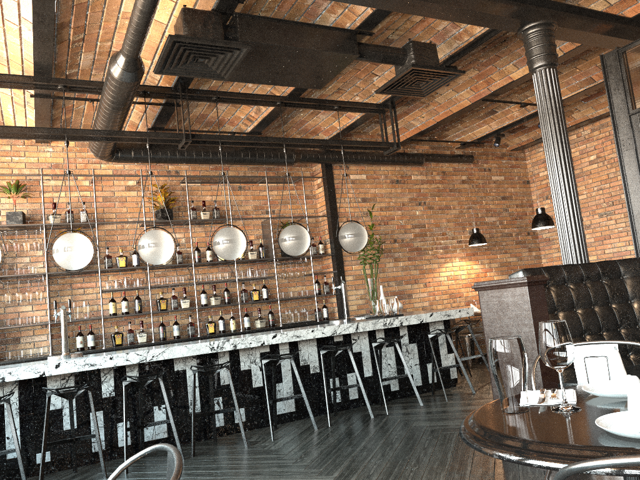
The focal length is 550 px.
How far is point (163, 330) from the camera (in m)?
6.913
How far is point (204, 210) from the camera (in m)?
7.402
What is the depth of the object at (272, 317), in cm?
765.8
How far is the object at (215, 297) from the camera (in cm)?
733.3
